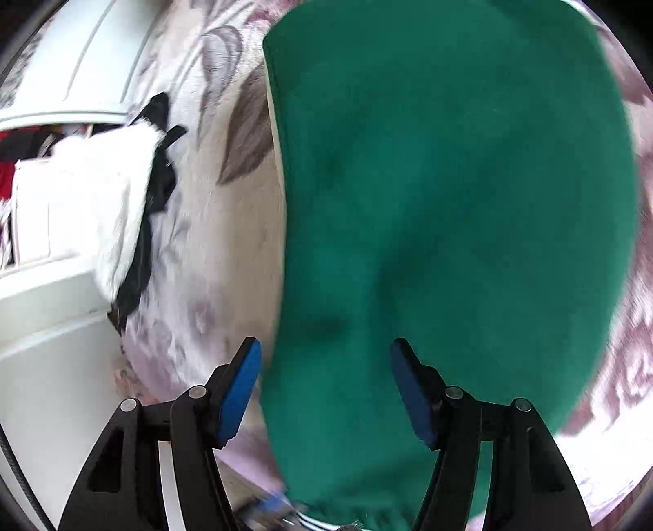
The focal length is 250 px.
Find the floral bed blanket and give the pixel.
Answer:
[212, 244]

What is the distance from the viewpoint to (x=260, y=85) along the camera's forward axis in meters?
0.237

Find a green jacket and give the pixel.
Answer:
(449, 184)
